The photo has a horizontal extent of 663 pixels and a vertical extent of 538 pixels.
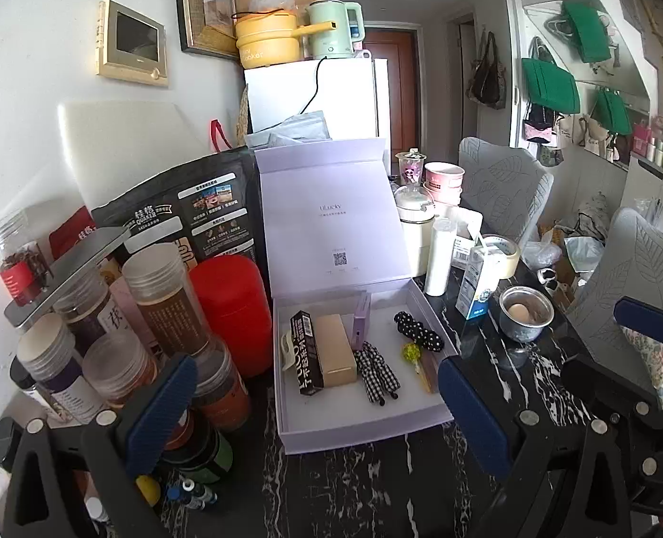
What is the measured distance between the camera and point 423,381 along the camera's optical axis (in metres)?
0.355

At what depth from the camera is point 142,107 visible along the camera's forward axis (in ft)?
1.319

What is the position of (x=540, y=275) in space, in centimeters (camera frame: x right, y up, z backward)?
(132.5, -4.0, -150.2)

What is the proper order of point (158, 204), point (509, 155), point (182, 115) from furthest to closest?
point (509, 155) → point (182, 115) → point (158, 204)

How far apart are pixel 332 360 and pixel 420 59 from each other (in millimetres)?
3896

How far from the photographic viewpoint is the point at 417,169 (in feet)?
2.690

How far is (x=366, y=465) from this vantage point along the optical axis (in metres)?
0.274

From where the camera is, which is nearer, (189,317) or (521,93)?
(189,317)

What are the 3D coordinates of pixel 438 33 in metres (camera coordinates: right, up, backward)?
(1.246, 2.621, -2.301)

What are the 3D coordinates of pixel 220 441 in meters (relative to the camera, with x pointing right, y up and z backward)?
(-0.117, -0.186, -0.259)

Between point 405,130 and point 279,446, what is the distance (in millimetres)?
4086

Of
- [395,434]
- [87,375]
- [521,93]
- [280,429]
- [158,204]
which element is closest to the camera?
[87,375]

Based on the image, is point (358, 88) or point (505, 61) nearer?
point (358, 88)

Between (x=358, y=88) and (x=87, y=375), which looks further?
(x=358, y=88)

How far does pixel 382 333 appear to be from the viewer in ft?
1.435

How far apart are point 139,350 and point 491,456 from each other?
0.224 metres

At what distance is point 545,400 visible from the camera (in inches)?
11.82

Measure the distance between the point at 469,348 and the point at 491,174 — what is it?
2.025ft

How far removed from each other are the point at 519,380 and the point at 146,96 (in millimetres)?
815

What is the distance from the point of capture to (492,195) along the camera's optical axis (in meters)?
0.761

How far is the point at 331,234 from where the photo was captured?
18.29 inches

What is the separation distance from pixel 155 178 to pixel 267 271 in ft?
0.764

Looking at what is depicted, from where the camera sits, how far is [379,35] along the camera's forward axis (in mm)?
2860
